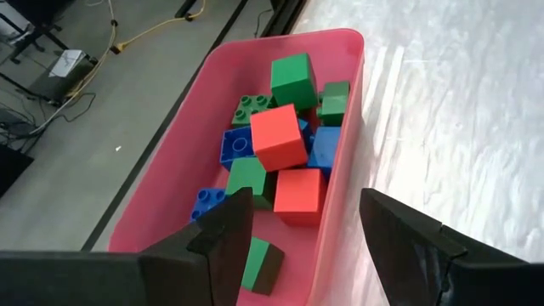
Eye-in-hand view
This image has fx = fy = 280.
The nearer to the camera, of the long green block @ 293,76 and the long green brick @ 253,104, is the long green block.
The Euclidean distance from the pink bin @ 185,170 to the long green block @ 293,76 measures 10.9 cm.
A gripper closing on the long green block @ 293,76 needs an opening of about 3.3 cm.
